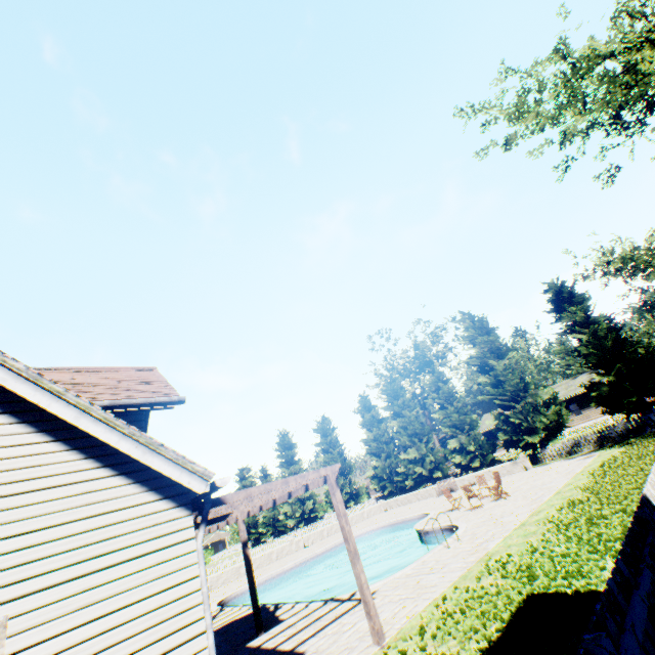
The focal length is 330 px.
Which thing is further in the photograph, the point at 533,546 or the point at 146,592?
the point at 533,546

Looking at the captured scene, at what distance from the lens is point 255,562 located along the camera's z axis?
23.2 m

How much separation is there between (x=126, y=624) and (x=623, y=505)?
11.4 m

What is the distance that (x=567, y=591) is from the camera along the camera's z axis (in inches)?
223

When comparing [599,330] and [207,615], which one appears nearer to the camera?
[207,615]

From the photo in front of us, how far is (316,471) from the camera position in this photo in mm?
7262

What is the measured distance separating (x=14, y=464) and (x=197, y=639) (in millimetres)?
3418

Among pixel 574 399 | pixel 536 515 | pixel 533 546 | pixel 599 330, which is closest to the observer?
pixel 533 546

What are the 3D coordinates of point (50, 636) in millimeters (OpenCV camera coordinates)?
(-3190, 3555, 3773)

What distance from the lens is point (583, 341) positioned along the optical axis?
939 inches

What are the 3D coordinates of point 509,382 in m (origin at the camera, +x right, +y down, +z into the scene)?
(14.93, 4.50, 26.92)

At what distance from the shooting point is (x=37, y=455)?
14.9 feet

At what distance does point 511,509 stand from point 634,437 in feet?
43.8

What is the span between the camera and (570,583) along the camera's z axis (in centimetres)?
580

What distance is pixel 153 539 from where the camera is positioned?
189 inches

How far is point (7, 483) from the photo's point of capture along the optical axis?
13.9ft

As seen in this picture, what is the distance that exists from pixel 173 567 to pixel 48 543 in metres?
1.61

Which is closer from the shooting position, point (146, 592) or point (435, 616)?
point (146, 592)

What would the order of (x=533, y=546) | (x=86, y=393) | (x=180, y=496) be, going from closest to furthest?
1. (x=180, y=496)
2. (x=86, y=393)
3. (x=533, y=546)

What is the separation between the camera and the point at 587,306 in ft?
82.8

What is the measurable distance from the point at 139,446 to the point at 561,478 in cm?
1838

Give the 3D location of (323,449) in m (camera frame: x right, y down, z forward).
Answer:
(-0.44, 15.18, 40.66)

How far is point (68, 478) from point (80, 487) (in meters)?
0.21
